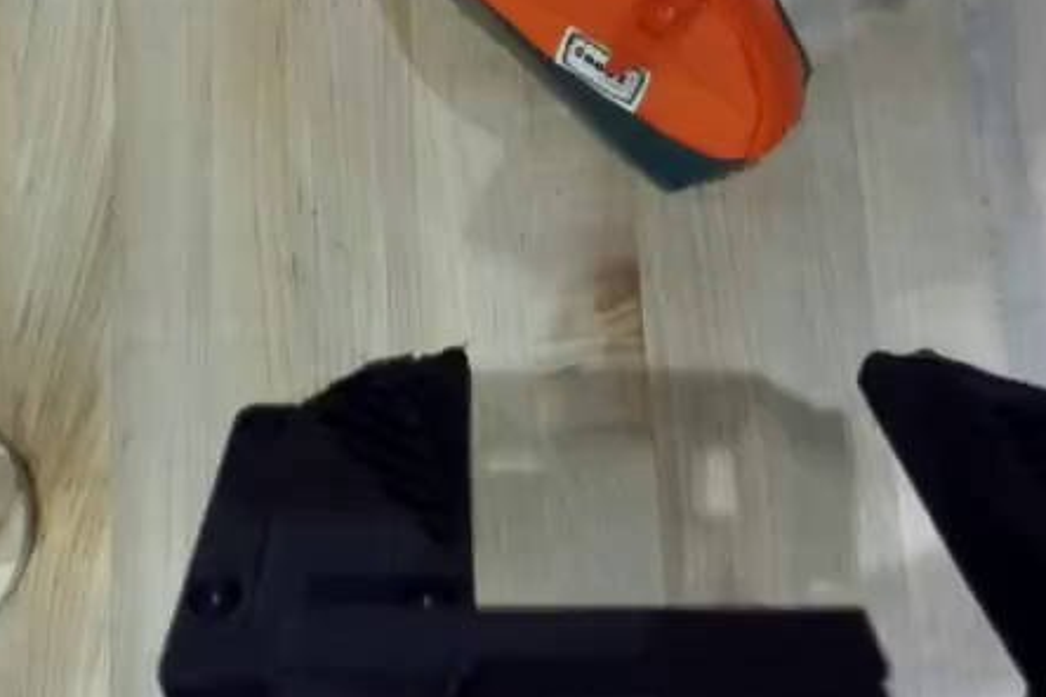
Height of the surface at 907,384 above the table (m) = 0.192
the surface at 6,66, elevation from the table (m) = 0.000
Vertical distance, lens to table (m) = 0.354
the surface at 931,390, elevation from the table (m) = 0.198
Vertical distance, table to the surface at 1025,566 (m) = 0.225
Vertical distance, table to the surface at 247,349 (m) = 0.000
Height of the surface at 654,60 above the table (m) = 0.062
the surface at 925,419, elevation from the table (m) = 0.199
